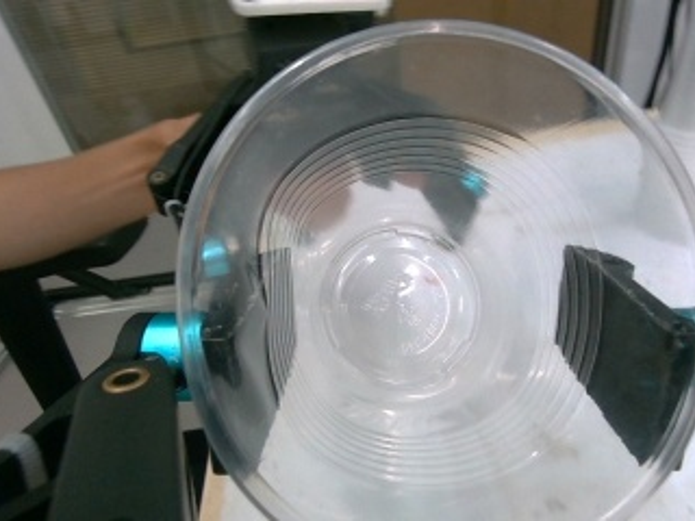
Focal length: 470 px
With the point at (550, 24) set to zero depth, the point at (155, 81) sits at 0.56 metres.
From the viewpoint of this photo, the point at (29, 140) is 2.33 metres away.
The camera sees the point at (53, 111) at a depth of 2.33 metres.
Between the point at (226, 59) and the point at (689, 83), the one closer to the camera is the point at (689, 83).
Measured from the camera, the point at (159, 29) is 2.17 metres away.
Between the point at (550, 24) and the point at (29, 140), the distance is 2.37 metres.
